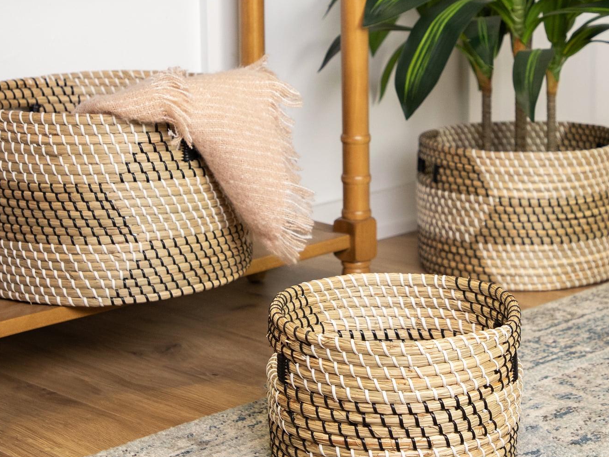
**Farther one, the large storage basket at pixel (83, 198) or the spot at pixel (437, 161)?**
the spot at pixel (437, 161)

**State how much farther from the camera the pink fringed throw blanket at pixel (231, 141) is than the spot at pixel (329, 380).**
about 0.35 m

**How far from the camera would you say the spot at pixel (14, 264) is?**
about 2.58 m

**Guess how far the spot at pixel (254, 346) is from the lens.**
about 2.78 m

